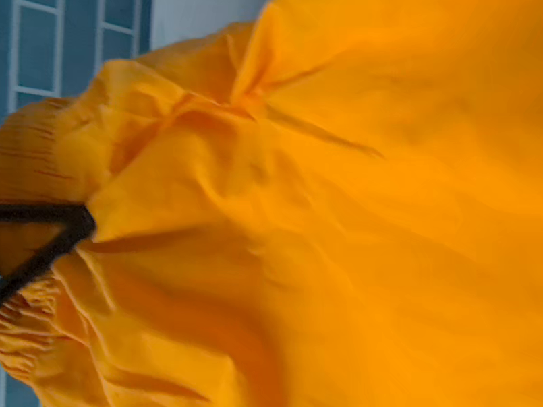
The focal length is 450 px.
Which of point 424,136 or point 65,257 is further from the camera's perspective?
point 65,257

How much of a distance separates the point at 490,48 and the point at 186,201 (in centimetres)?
18.3

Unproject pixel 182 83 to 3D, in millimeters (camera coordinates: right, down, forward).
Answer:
(-44, -61, 273)

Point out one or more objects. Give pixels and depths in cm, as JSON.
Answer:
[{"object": "orange cloth", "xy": [515, 211], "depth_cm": 15.7}]

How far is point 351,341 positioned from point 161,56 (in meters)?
0.18

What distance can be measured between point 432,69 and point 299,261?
12.2 centimetres

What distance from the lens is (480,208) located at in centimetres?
17.0

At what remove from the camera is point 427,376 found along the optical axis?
19.6 cm

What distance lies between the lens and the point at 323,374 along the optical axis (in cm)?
24.6

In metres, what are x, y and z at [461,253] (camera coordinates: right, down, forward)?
(0.081, 0.020, 0.181)

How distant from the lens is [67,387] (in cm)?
28.9

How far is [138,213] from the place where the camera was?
0.28 m

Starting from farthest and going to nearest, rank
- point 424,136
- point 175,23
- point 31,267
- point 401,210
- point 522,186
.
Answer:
point 175,23, point 31,267, point 401,210, point 424,136, point 522,186

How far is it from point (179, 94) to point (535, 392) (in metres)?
0.23

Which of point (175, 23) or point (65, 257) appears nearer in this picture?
point (65, 257)

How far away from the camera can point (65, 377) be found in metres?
0.29

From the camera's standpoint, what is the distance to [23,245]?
0.29m

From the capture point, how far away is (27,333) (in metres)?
0.29
